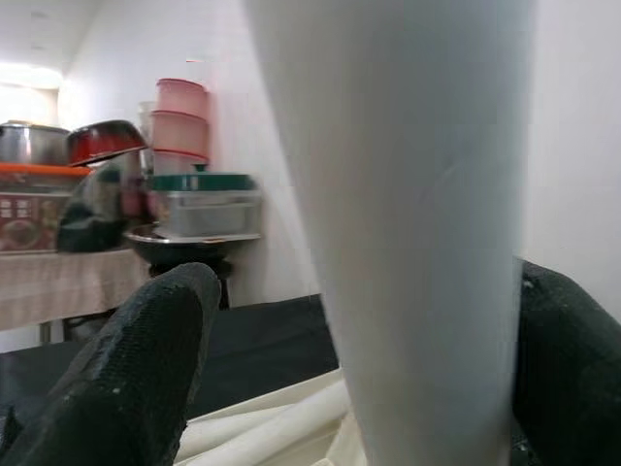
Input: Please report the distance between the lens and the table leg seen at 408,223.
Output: 5.7 cm.
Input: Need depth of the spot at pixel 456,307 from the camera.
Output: 6.1 cm.
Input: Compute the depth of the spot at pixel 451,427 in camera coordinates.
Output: 6.6 cm.
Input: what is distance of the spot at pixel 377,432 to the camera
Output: 7.4 cm.
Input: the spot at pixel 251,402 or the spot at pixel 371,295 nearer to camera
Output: The spot at pixel 371,295.
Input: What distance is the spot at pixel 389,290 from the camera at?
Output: 6.1 cm.
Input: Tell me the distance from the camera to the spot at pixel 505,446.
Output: 6.5 cm.
